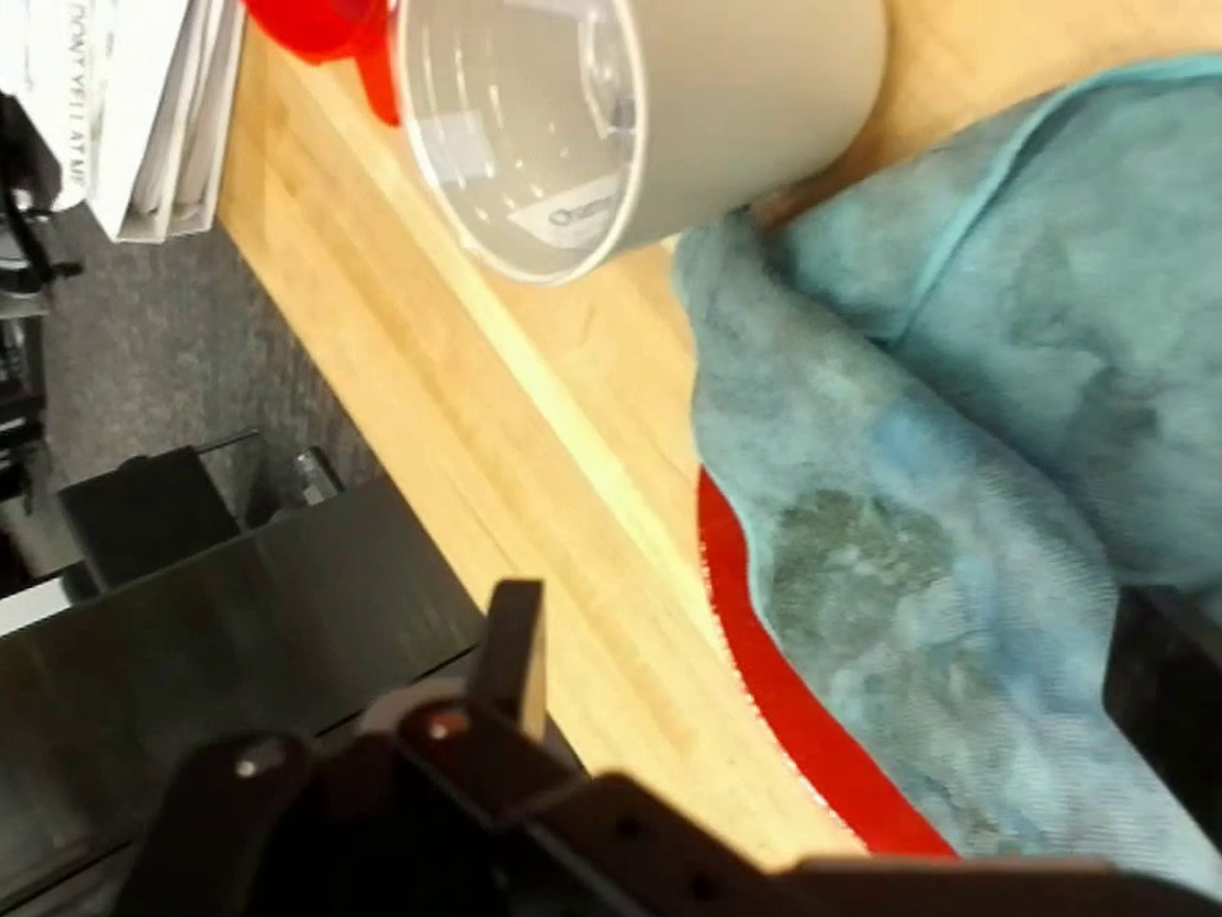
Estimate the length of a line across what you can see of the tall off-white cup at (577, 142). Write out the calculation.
Actual span ≈ 13.1 cm
Edge pixels: (411, 142), (850, 142)
Span in pixels = 850 - 411 = 439 px
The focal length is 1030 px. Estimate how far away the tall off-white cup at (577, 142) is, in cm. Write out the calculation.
Depth = focal length × actual span / span in pixels = 1030 × 13.1 / 439 = 30.7 cm
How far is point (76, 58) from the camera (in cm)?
60.4
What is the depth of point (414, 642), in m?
2.198
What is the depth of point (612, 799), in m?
0.094
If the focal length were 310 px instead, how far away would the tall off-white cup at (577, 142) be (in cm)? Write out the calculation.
Depth = focal length × actual span / span in pixels = 310 × 13.1 / 439 = 9.3 cm
